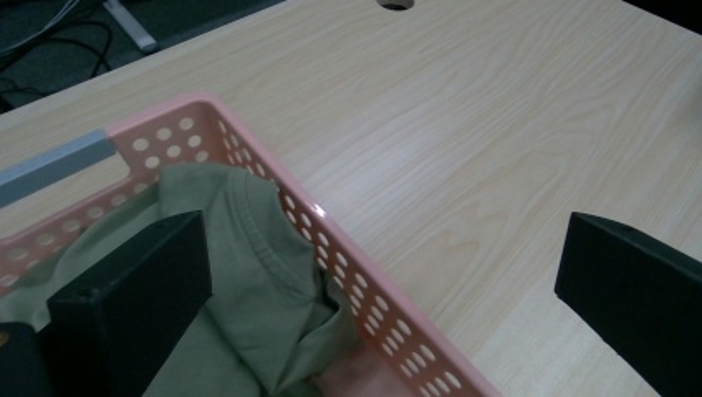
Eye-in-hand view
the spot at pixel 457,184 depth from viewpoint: 30.3 cm
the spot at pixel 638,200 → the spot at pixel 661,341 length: 30.4 cm
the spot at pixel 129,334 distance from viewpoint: 6.0 cm
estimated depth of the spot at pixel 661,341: 6.6 cm
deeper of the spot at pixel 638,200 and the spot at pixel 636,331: the spot at pixel 638,200
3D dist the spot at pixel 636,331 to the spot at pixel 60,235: 28.3 cm
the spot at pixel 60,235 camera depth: 22.3 cm
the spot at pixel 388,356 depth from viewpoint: 21.1 cm
